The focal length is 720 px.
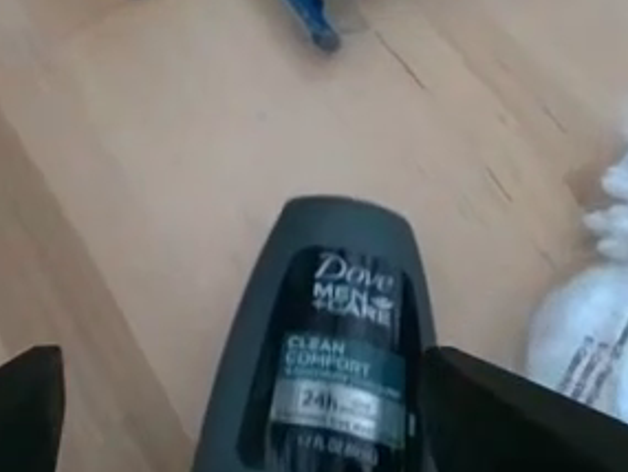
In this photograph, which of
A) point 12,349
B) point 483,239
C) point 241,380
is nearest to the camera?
point 241,380

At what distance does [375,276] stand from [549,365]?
0.040 metres

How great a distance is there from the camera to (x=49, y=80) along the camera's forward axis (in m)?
0.184

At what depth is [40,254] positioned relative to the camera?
0.546 ft

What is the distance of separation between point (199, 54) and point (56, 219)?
0.195ft

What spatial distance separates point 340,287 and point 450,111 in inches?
2.80

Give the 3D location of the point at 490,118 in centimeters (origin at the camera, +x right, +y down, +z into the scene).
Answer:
(4.3, -3.0, 19.2)

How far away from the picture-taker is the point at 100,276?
0.166 metres

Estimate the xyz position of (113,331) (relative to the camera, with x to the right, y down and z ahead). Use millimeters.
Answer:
(-47, 22, 161)

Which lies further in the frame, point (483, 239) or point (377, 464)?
point (483, 239)

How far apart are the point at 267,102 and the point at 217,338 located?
6.4 centimetres

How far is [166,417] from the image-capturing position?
0.156m

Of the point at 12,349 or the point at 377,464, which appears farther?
the point at 12,349

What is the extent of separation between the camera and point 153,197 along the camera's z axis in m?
0.175

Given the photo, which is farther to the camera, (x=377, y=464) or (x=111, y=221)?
(x=111, y=221)

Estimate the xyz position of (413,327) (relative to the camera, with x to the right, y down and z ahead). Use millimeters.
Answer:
(19, 18, 144)

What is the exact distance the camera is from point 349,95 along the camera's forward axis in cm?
19.1

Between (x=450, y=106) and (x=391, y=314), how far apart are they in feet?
0.237

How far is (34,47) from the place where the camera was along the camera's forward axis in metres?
0.188

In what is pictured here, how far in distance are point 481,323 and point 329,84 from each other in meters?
0.071

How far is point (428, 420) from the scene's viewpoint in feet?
0.352

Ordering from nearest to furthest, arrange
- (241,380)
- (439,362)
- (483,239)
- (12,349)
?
(439,362) → (241,380) → (12,349) → (483,239)

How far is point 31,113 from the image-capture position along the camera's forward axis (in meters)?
0.180
